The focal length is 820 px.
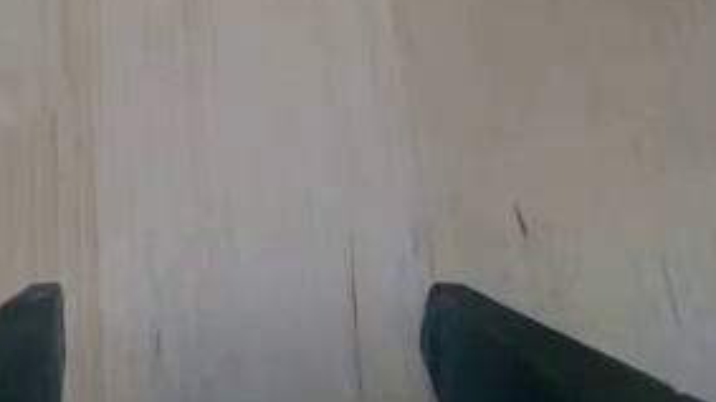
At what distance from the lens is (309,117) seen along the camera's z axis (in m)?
0.118

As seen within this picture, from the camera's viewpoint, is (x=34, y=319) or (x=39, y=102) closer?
(x=34, y=319)

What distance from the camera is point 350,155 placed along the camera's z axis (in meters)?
0.116

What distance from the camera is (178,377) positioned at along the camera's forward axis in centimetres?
10.7

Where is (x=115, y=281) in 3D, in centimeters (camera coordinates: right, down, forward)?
(-3.4, 1.1, 11.0)

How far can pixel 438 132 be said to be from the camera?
4.62 inches

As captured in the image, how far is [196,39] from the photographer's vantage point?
121 mm

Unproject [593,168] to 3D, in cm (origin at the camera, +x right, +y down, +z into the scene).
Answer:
(3.0, -0.4, 11.6)

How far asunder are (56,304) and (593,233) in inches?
2.74

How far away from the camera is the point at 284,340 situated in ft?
0.356

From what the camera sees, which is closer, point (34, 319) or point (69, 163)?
point (34, 319)

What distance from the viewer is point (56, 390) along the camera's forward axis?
0.094 metres

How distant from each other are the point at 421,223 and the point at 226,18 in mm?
42

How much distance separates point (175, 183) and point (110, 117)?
15mm

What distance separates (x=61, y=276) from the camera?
0.110 metres

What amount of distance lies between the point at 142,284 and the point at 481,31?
2.37 inches

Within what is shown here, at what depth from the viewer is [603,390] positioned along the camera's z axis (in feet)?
0.263

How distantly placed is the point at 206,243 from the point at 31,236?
2.6 centimetres

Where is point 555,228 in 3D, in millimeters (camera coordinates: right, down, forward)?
(25, 4, 114)
